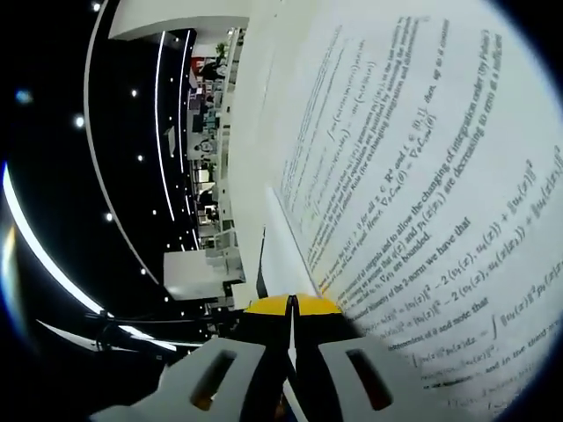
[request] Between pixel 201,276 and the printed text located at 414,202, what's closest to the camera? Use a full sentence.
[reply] Weighing pixel 201,276 against the printed text located at 414,202 for camera distance, the nearer is the printed text located at 414,202.
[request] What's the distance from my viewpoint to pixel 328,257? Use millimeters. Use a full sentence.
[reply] Along the camera's viewing axis, pixel 328,257 is 91 mm out.
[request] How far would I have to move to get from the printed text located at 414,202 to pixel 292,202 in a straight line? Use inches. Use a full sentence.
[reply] The vector from the printed text located at 414,202 to pixel 292,202 has a length of 3.6 in.
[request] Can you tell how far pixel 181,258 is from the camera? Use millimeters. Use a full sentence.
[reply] The distance from the camera to pixel 181,258 is 4066 mm.
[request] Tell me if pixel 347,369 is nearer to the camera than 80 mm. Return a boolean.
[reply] true
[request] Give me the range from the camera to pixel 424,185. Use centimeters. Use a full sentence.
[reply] Pixel 424,185 appears at a camera distance of 4.1 cm.
